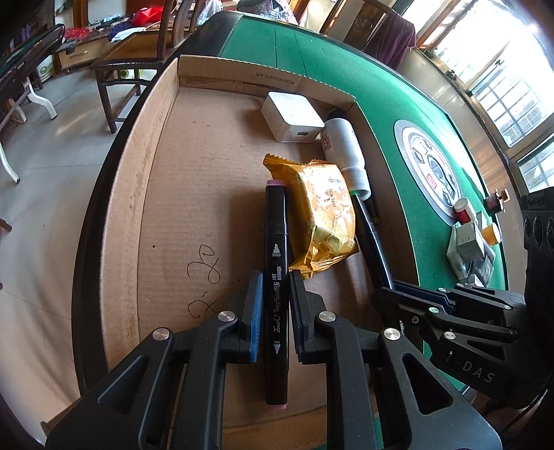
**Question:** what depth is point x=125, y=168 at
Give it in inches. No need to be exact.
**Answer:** ~4 inches.

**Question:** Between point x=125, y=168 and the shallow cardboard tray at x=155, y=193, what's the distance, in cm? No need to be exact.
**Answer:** ~3 centimeters.

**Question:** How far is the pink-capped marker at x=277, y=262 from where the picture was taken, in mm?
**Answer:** ~118 millimeters.

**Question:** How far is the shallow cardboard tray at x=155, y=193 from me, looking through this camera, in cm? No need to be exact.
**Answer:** ~13 centimeters.

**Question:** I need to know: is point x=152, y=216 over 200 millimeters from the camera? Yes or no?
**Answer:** No.

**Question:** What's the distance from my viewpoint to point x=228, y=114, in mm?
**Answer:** ~174 millimeters.

